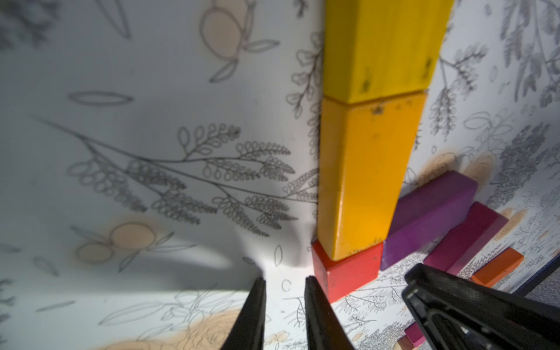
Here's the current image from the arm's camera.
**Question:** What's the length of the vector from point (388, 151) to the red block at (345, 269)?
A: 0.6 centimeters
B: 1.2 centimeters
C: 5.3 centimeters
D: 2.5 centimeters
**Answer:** C: 5.3 centimeters

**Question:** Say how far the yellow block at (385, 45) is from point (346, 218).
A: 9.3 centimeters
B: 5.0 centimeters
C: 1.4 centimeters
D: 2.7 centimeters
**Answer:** B: 5.0 centimeters

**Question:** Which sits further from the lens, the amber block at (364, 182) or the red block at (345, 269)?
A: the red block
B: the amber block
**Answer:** A: the red block

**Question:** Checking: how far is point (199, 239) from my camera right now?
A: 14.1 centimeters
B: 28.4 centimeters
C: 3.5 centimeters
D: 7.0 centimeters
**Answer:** D: 7.0 centimeters

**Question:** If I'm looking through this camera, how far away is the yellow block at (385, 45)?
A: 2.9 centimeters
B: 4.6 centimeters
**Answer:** B: 4.6 centimeters

